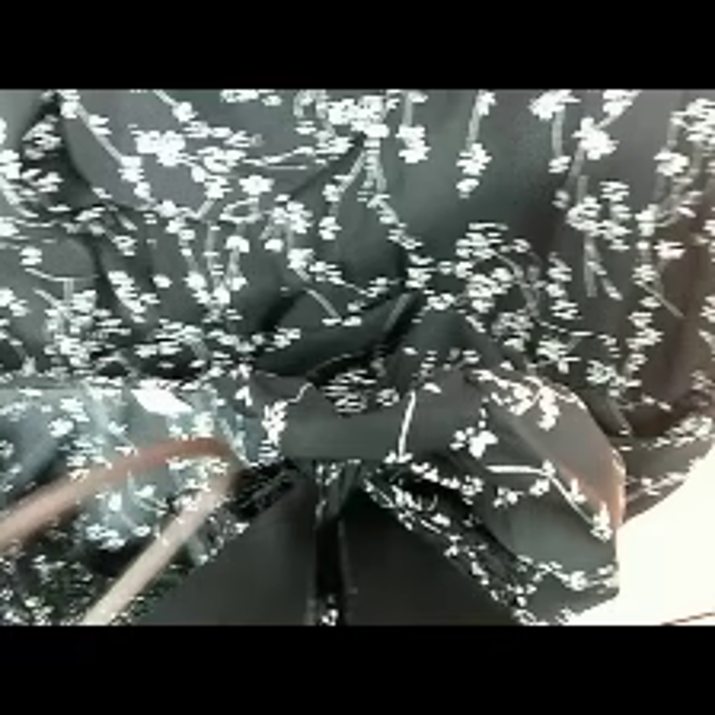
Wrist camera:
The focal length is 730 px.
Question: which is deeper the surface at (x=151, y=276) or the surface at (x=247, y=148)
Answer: the surface at (x=151, y=276)

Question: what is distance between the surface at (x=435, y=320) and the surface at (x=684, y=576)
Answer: 14.1 centimeters

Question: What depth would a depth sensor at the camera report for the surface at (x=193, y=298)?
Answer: 29.6 centimeters

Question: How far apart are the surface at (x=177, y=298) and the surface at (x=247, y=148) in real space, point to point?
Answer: 7.1 centimeters

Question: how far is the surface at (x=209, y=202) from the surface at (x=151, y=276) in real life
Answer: 5.3 centimeters

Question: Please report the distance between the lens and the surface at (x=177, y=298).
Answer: 29.8 centimeters

